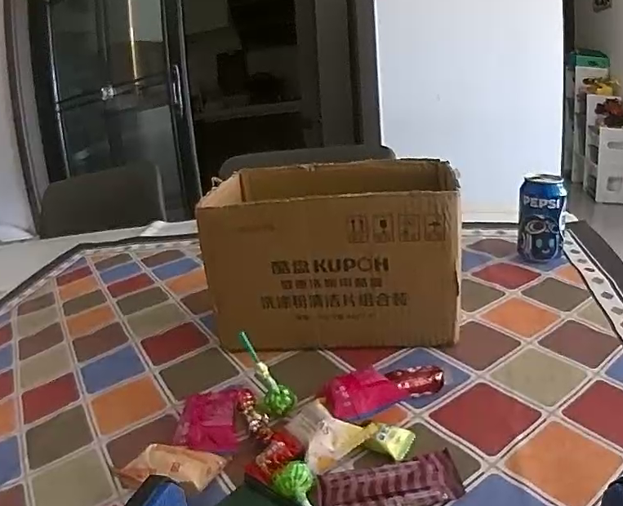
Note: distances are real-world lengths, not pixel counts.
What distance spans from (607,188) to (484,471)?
3.660 meters

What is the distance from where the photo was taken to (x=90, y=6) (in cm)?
178.7

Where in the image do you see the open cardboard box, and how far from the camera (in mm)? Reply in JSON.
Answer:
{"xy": [333, 273], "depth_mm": 439}

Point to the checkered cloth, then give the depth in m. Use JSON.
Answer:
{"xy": [76, 386], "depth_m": 0.469}

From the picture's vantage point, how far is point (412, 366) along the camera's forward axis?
0.431m

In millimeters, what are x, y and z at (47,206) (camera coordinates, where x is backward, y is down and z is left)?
(-1180, -140, 687)

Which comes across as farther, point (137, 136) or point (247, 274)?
point (137, 136)

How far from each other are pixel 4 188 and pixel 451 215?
2269 mm

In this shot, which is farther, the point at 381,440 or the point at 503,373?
the point at 503,373

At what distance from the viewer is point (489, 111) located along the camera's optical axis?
59.48 inches

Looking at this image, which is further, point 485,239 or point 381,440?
point 485,239

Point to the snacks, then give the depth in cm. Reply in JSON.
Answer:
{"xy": [304, 461], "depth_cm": 31.8}

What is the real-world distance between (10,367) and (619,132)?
3.768 m

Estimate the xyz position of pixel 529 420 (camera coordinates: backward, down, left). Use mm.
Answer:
(-337, 124, -163)

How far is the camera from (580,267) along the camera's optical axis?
1.920 ft

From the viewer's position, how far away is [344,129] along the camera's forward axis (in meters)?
1.807

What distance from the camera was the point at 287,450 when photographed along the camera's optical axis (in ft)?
1.067

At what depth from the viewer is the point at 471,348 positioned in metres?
0.443

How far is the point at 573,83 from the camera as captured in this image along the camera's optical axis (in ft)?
11.707

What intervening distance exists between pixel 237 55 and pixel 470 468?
3880 millimetres
